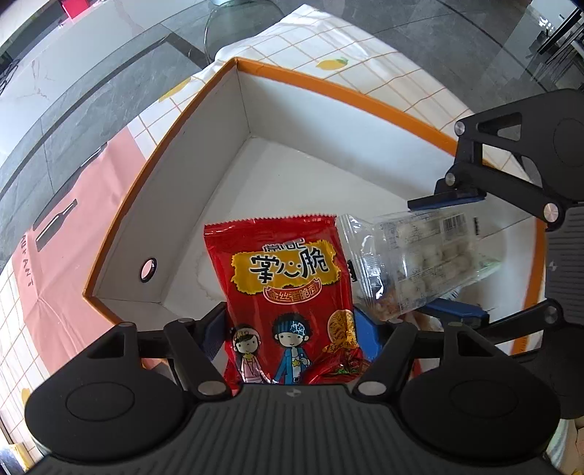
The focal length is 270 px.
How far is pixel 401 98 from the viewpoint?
0.31 m

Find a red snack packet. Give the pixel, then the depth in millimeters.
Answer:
[288, 292], 137 millimeters

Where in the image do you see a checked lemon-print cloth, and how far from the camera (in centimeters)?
(329, 44), 33.3 centimeters

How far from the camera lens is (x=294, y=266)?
0.14 metres

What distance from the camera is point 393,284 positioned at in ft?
0.48

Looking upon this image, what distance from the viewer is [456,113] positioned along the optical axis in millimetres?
307

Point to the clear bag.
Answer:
(419, 255)

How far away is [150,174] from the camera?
0.16 m

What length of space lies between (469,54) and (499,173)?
1.48m

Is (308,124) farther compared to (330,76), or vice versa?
(330,76)

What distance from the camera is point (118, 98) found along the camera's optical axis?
2.655 ft

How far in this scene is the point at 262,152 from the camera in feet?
0.92

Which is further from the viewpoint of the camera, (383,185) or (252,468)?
(383,185)

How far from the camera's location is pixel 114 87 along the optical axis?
0.83 metres

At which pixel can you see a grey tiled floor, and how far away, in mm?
[91,91], 829 mm

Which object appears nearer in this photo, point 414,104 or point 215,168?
point 215,168

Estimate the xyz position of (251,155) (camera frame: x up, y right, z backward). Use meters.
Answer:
(0.095, -0.044, -0.280)

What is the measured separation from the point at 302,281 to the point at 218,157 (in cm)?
16.5

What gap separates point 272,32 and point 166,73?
73.0 cm

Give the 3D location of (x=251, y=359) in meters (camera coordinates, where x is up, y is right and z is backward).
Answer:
(-0.057, -0.020, -0.126)

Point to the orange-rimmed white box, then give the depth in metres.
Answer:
(175, 205), 0.210 metres

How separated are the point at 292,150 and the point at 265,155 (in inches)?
1.16

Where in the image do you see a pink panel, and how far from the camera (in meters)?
[73, 219], 0.266 meters
